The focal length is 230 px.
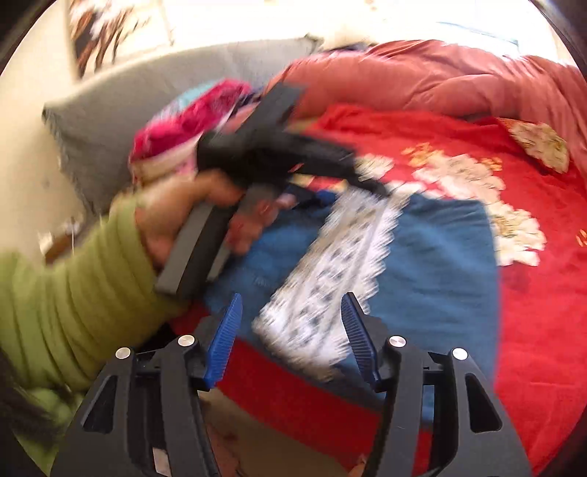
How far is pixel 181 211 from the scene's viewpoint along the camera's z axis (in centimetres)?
16.1

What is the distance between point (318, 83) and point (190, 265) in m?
0.746

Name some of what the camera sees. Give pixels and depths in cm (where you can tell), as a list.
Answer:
- white lace strip [338, 257]
- green sleeve [73, 294]
- grey headboard cushion [128, 99]: 67.5 cm

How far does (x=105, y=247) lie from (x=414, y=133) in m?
0.599

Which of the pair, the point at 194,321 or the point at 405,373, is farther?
the point at 194,321

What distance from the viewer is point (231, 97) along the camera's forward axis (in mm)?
801

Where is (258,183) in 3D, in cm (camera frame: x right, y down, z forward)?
(-2.8, -4.8, 18.1)

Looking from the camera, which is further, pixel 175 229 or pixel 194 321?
pixel 194 321

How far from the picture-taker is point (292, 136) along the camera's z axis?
150 mm

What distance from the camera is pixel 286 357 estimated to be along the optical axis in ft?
0.449

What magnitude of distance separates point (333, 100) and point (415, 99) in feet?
0.931

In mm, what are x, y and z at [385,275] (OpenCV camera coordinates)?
(74, 27, 166)

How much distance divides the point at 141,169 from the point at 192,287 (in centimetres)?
64.8

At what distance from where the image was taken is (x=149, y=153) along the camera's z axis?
21.75 inches

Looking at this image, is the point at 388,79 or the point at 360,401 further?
the point at 388,79

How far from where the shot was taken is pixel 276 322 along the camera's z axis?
0.500ft

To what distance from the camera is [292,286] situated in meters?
0.175

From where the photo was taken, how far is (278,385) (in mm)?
149
